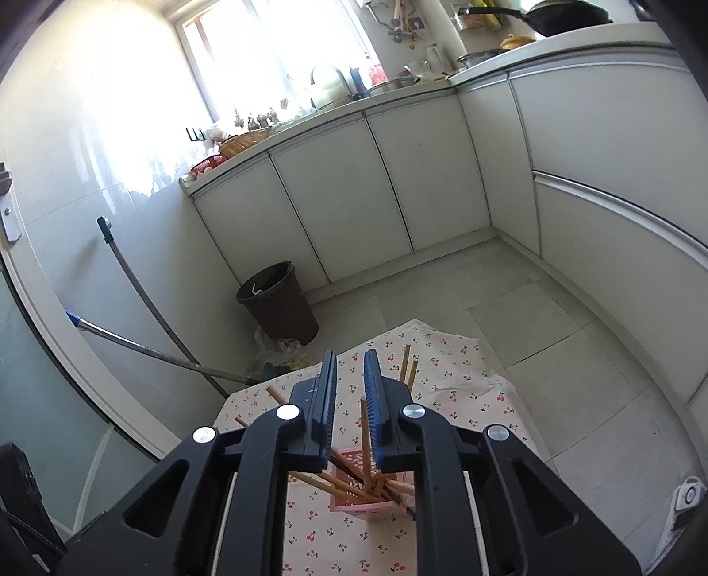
Operator: What's the camera's distance to the basket at (352, 509)?
Robot: 205 millimetres
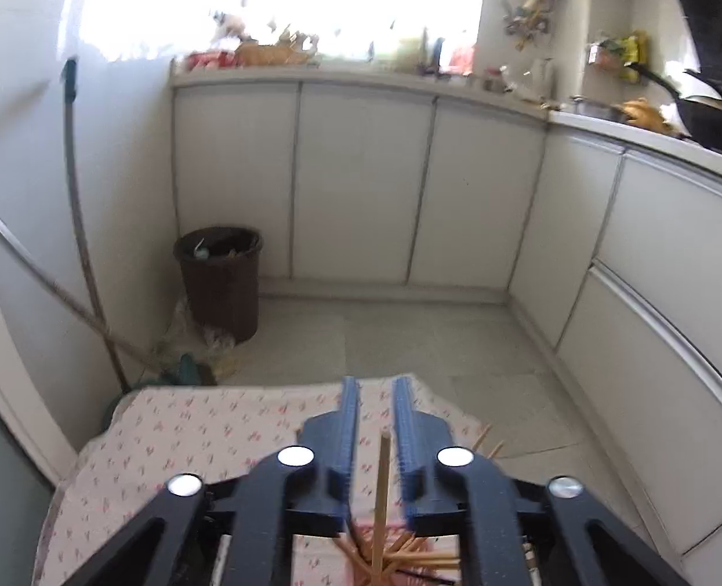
Operator: What's the camera's distance to the brown bin at (219, 282)?
Robot: 884 millimetres
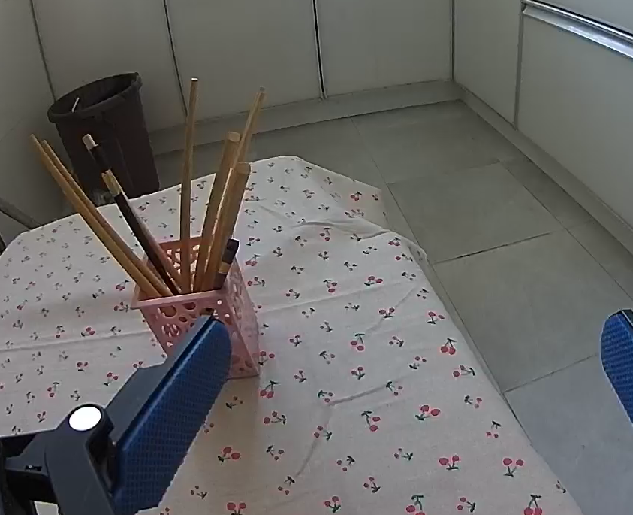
Operator: What's the camera's distance to the holder at (176, 308)?
Robot: 320 millimetres
